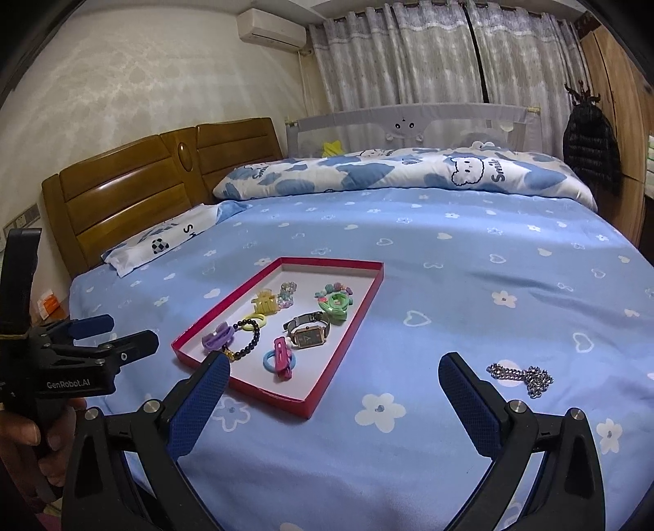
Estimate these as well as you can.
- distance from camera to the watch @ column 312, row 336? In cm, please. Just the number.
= 29.2
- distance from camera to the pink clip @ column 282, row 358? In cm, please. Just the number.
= 26.5
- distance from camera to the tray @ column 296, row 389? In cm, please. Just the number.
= 23.8
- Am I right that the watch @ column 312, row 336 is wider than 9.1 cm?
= No
